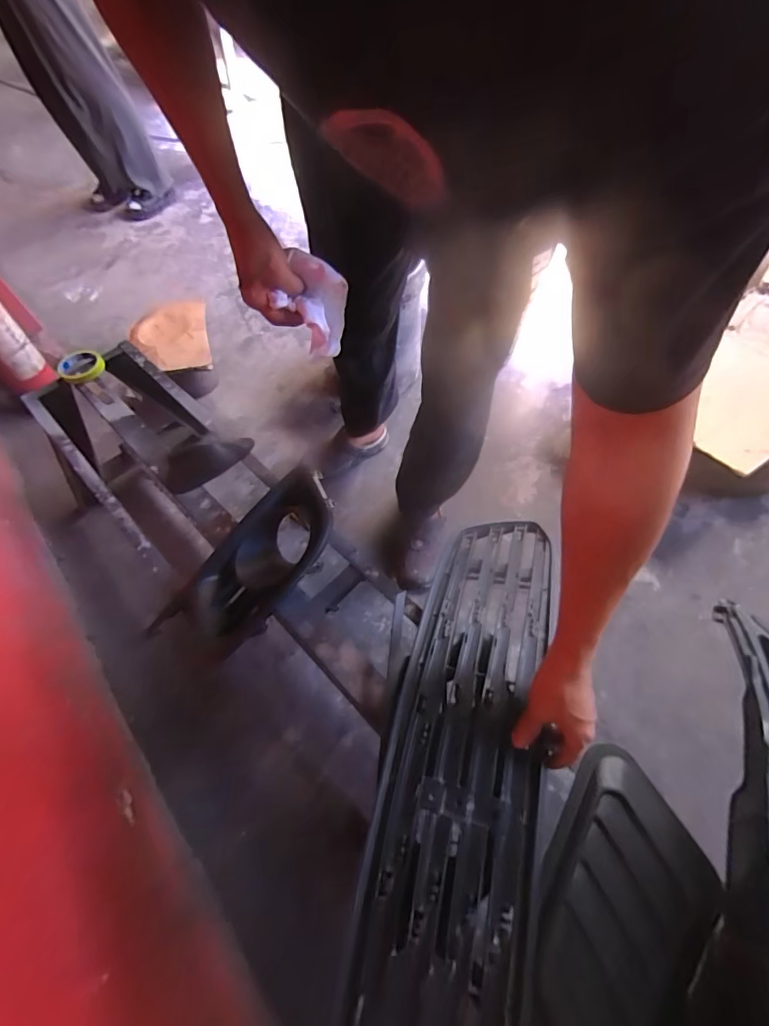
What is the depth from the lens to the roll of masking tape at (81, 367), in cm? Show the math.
Opposite edges: (56, 367), (106, 367)
Actual size parallel to the image plane ≈ 11.0 cm
Size in the image = 106 − 56 = 50 px
Focal length ≈ 450 px
Depth = focal length × actual size / size in the image = 450 × 11.0 / 50 = 99.0 cm
